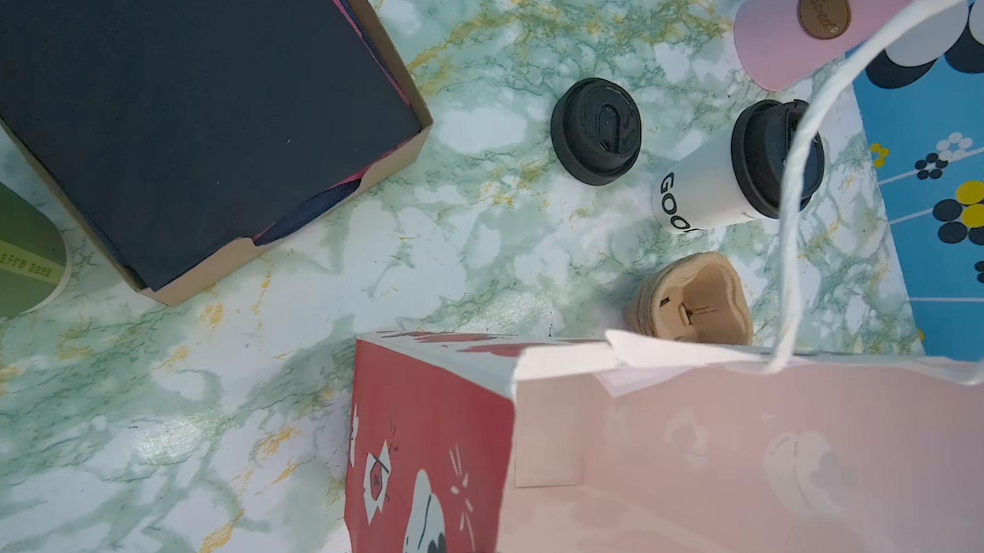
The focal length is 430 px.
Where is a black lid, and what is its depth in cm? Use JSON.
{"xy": [595, 117], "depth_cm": 38.4}
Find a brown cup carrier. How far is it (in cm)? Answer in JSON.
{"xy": [688, 305], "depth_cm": 41.0}
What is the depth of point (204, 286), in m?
0.283
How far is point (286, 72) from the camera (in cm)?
27.5
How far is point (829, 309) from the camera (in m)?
0.531
